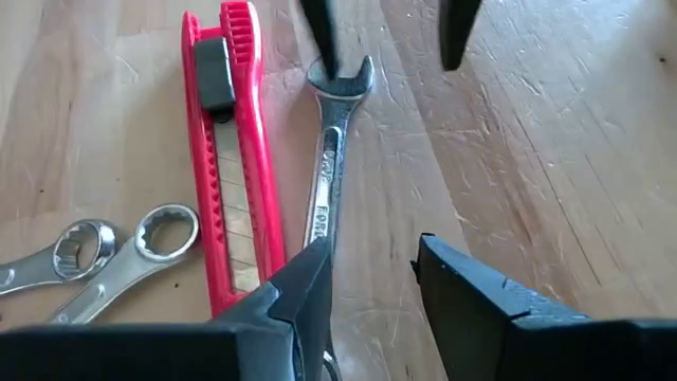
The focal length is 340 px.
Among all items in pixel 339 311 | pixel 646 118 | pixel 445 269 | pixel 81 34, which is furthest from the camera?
pixel 81 34

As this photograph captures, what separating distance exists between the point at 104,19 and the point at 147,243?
12.9 centimetres

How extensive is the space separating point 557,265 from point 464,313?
0.067 m

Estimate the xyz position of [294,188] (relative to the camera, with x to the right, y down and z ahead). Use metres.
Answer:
(-0.019, -0.001, 0.133)

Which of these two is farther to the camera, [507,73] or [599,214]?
[507,73]

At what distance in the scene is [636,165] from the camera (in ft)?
0.431

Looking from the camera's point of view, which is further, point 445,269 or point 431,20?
point 431,20

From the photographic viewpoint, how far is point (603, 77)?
14.8 cm

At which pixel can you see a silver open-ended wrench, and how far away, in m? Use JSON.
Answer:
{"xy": [330, 168], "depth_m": 0.136}

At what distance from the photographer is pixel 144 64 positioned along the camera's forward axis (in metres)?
0.161

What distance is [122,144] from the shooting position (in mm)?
144

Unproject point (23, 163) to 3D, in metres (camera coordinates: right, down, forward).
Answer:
(-0.134, -0.012, 0.142)

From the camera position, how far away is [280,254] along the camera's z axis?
4.75 inches

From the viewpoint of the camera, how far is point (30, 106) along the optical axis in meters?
0.154

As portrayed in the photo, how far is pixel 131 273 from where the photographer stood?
0.116 m

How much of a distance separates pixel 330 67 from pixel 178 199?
0.077 meters

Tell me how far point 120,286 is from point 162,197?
0.117 ft

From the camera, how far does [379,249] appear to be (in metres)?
0.123
